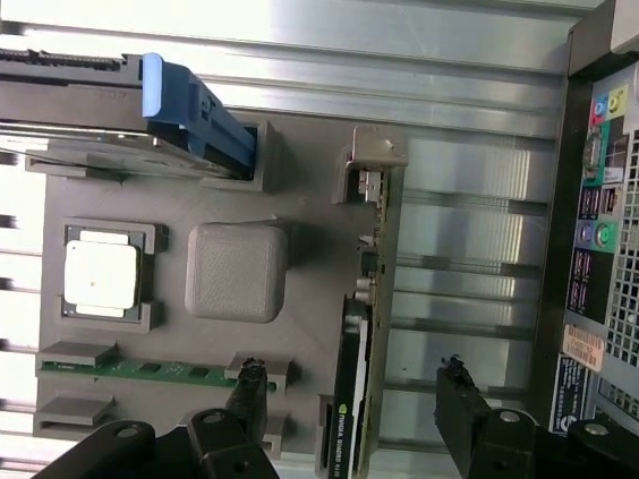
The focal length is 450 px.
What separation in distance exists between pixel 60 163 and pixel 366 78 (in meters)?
0.18

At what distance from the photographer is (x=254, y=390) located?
0.412 feet

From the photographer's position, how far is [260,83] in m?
0.28

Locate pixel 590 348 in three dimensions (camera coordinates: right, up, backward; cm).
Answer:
(14.4, -5.8, -23.0)

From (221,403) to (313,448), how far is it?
64 millimetres

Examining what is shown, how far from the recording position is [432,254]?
277 millimetres

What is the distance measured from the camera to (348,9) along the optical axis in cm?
27.0

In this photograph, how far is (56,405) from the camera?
271 millimetres

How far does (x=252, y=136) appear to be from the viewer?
0.745 ft

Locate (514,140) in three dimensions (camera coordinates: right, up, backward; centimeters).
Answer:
(12.0, 6.1, -27.0)

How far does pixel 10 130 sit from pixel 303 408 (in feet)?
0.71

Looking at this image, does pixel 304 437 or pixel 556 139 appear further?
pixel 304 437

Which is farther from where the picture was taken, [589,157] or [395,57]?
[395,57]

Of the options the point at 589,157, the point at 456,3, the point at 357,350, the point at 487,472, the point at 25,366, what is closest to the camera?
the point at 487,472

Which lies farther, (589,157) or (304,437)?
(304,437)

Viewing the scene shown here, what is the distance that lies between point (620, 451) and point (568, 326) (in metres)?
0.19

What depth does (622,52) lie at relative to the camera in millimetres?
210

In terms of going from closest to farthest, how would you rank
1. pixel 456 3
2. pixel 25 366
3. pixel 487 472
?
1. pixel 487 472
2. pixel 456 3
3. pixel 25 366

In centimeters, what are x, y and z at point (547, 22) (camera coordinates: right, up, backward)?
(13.9, 13.2, -26.4)

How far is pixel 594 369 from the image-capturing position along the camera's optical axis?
225 millimetres

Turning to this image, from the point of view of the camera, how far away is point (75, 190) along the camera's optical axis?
0.903ft

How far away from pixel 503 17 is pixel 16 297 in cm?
35.2

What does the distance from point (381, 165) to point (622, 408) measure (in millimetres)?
182
